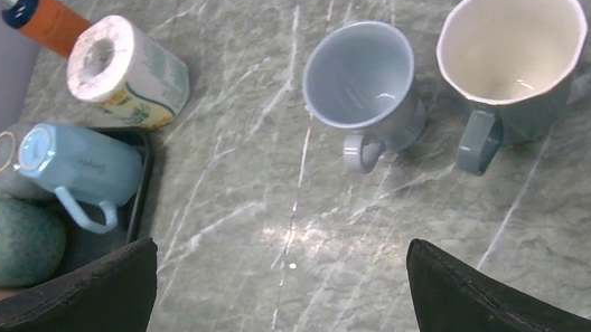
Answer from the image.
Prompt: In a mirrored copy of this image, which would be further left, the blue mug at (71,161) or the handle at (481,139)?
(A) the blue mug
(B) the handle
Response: B

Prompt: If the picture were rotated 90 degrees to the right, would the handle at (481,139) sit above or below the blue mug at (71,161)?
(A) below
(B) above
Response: A

